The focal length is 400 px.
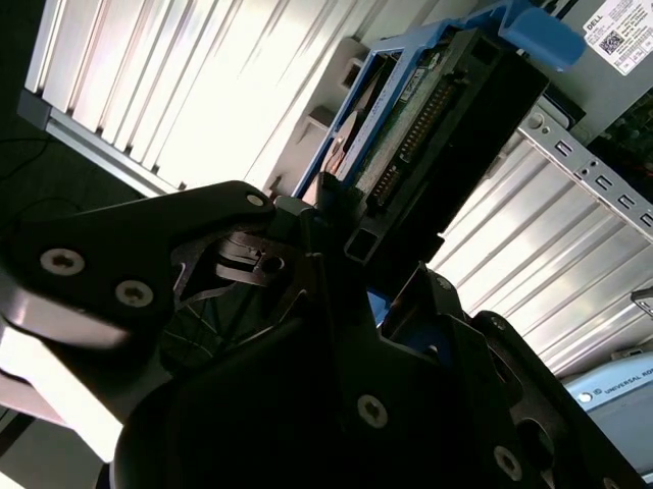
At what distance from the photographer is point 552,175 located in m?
0.440

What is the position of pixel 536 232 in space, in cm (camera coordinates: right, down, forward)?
(24.9, -1.1, 47.3)

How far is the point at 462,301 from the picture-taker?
1.747ft

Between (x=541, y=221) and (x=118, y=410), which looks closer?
(x=118, y=410)

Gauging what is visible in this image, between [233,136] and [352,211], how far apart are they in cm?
37.6

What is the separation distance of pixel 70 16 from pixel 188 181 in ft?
0.692

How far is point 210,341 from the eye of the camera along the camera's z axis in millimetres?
1753

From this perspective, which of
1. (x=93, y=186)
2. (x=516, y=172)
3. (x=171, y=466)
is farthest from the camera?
(x=93, y=186)

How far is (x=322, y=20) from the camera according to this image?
15.77 inches

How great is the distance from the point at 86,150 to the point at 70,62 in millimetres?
102

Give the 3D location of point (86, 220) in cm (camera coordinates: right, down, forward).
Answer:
(-4.7, -0.4, 7.8)

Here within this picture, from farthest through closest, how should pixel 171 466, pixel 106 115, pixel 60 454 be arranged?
pixel 60 454 > pixel 106 115 > pixel 171 466

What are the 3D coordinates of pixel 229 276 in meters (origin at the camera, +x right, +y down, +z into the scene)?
(-0.026, 0.009, 0.110)

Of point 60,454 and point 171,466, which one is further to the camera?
point 60,454

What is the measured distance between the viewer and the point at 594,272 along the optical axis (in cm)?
48.6

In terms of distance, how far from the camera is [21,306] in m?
0.063

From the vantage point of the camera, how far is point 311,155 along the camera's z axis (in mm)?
461

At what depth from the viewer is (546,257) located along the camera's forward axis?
48.6 cm

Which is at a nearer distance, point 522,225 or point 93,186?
point 522,225

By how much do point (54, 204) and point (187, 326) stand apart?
70.8 centimetres

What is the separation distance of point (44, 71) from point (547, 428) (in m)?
0.584

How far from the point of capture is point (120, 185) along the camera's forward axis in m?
1.479

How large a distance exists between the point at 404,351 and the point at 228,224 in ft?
0.168
